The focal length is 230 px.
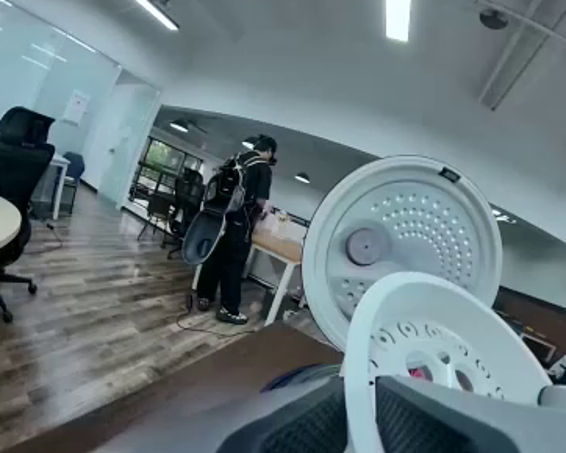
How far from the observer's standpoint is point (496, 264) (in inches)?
8.56

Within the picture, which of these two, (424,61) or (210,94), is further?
(210,94)

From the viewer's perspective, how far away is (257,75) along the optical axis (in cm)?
353.8

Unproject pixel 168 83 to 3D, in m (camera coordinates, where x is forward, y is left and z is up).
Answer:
(4.351, 2.312, 2.723)

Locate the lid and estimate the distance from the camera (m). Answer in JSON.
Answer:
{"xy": [408, 235], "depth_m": 0.247}

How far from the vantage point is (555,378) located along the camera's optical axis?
1173 millimetres

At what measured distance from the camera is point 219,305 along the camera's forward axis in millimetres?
2207

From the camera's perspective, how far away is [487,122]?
2.123 m

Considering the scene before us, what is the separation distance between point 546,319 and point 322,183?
569.4 centimetres

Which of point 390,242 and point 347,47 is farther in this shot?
point 347,47

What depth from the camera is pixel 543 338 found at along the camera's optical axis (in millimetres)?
2026

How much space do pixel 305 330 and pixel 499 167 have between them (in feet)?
9.775

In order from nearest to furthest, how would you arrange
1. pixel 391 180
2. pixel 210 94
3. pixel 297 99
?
pixel 391 180 < pixel 297 99 < pixel 210 94

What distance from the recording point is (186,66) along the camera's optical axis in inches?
167.35

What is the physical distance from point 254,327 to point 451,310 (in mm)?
2058

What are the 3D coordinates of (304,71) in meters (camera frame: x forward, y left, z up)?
(3.194, -0.187, 2.249)

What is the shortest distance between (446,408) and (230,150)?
19.683 ft

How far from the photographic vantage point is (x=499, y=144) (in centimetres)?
205.0
